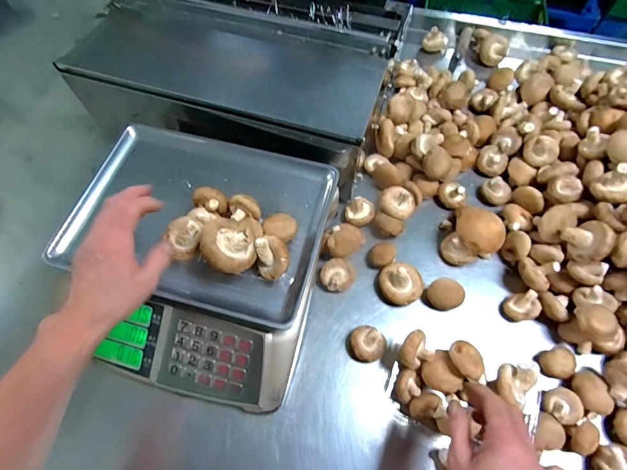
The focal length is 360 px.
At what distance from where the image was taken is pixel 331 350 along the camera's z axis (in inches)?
20.41

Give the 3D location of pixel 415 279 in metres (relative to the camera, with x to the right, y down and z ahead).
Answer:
(0.153, 0.066, 0.538)

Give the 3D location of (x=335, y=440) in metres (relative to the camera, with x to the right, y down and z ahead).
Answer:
(0.028, 0.265, 0.466)

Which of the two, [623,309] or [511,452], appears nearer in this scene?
[511,452]

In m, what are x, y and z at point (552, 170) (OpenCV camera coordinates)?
(0.382, -0.103, 0.578)

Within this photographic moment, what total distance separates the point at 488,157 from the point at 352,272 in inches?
13.06

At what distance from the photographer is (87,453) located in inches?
21.86

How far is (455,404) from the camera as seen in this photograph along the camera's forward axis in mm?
365

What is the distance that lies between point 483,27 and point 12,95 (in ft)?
3.728

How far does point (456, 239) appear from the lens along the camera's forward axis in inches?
21.74

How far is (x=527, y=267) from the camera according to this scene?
52.3 centimetres

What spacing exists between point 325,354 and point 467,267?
0.268 meters

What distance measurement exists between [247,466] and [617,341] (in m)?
0.523

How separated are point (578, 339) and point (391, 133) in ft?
1.375

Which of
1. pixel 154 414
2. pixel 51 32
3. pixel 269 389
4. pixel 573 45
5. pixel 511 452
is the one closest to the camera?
pixel 511 452

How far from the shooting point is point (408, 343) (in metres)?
0.452

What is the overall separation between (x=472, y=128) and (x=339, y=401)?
0.503 metres

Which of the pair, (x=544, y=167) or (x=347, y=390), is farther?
(x=544, y=167)

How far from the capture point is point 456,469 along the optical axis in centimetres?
31.4

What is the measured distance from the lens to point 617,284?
1.644 feet

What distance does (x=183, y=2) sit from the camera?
1.949 ft

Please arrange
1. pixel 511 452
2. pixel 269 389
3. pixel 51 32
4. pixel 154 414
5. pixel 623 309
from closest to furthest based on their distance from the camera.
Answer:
1. pixel 511 452
2. pixel 269 389
3. pixel 623 309
4. pixel 154 414
5. pixel 51 32
